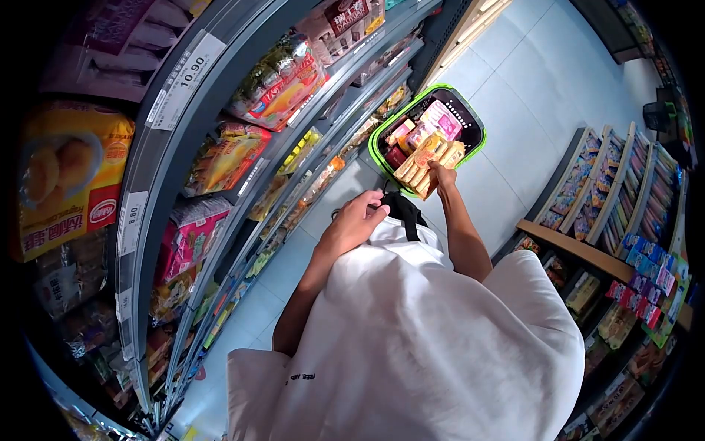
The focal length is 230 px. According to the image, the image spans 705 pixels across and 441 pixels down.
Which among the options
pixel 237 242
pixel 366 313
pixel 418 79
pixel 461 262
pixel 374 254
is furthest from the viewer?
pixel 418 79

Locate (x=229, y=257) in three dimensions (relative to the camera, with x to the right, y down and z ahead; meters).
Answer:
(-0.492, 0.145, 0.813)

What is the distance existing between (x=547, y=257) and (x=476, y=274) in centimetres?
109.5

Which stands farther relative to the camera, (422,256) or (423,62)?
(423,62)

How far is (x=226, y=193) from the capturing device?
47.8cm

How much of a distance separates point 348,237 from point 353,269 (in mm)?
50

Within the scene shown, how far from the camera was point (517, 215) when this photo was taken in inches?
54.90

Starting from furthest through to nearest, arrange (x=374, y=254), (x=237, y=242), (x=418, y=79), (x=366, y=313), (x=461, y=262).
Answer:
(x=418, y=79)
(x=237, y=242)
(x=461, y=262)
(x=374, y=254)
(x=366, y=313)

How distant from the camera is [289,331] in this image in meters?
0.354

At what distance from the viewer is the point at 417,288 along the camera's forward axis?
278 millimetres

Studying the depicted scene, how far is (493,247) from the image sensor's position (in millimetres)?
1522

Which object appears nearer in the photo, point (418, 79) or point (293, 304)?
point (293, 304)

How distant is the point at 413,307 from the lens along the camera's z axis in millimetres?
232

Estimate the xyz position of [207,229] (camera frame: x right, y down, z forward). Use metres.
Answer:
(-0.293, 0.018, 0.392)

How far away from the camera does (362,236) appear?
0.356 m

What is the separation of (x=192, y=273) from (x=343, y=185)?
109.2 centimetres

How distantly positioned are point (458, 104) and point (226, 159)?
1.012 metres

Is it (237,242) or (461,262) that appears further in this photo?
(237,242)

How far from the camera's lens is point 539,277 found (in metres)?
0.211

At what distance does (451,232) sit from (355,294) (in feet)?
0.915

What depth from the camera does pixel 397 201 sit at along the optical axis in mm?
624

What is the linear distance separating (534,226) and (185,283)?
1.885 metres

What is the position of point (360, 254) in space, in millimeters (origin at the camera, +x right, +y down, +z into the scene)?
(13, 52, 343)
